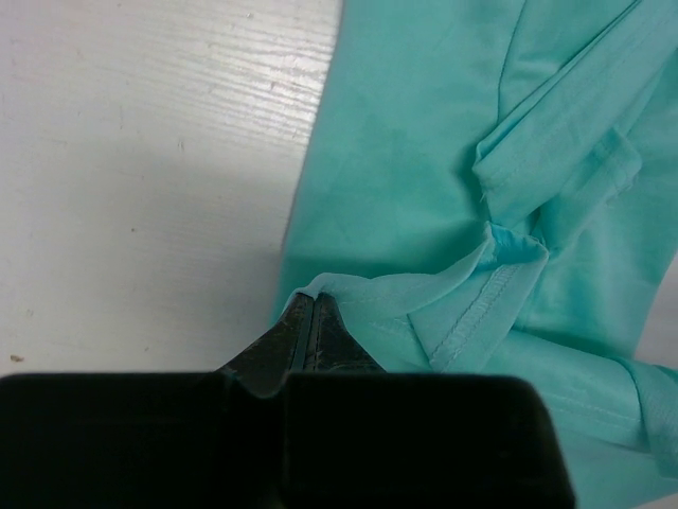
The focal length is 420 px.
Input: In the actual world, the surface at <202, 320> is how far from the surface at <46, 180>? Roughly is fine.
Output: 4in
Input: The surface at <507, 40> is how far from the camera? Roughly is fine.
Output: 9in
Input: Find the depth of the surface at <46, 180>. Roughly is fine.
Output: 8in
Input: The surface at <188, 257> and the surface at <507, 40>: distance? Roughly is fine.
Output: 8in
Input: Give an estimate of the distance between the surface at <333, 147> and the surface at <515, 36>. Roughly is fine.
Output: 4in
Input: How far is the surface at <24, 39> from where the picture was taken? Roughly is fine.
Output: 8in
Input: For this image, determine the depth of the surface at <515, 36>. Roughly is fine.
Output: 9in
